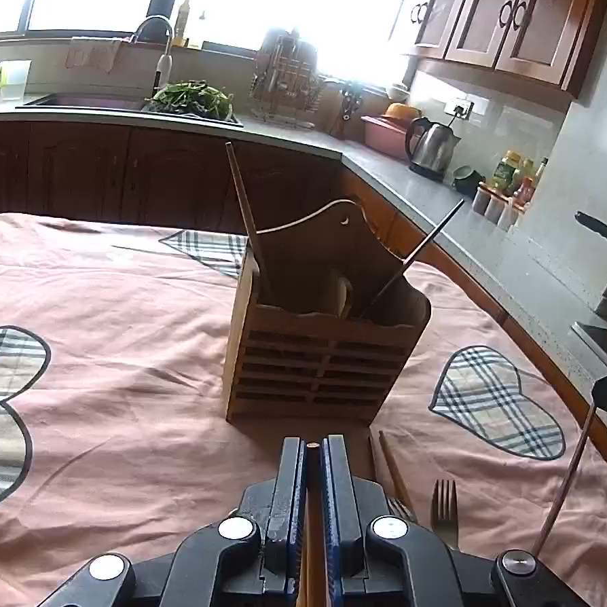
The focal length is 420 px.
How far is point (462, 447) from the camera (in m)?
0.401
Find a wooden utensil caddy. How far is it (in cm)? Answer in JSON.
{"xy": [296, 359], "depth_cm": 32.4}
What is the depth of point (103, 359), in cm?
35.1
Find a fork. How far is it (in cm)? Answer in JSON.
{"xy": [443, 504], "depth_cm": 32.9}
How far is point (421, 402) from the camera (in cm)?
44.3
